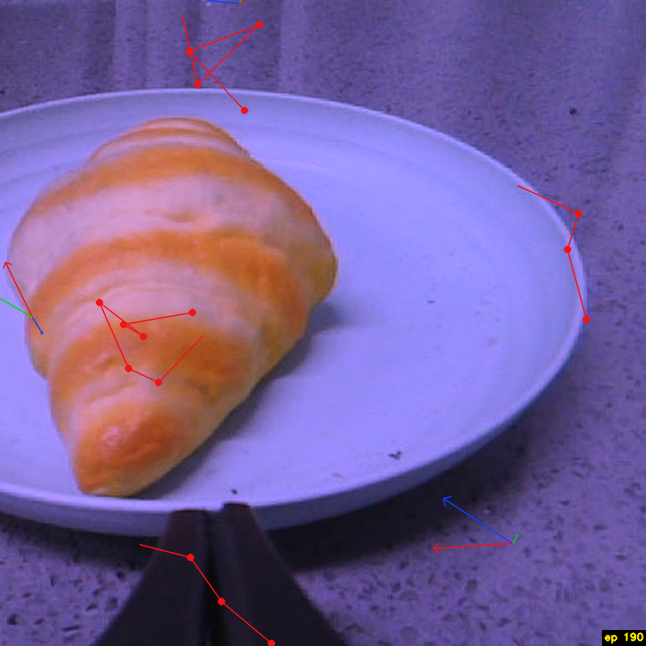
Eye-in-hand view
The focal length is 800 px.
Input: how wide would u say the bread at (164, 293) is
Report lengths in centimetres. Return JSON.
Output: {"result_cm": 7.7}
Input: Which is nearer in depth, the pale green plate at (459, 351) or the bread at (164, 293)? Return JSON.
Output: {"result": "bread"}
